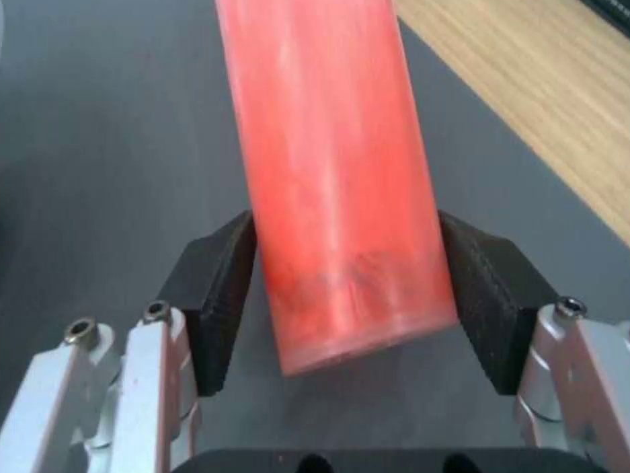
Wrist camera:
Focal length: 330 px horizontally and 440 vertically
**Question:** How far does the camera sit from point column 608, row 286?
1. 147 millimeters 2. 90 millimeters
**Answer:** 1.

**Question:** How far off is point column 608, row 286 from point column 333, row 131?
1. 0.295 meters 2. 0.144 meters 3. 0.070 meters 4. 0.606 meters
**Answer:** 2.

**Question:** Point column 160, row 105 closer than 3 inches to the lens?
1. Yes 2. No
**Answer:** 2.

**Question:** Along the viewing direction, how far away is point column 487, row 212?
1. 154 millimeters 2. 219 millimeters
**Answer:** 1.

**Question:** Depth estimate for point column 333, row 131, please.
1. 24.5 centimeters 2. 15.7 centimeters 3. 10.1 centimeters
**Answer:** 3.

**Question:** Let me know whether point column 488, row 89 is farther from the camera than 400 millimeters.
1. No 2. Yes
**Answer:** 1.

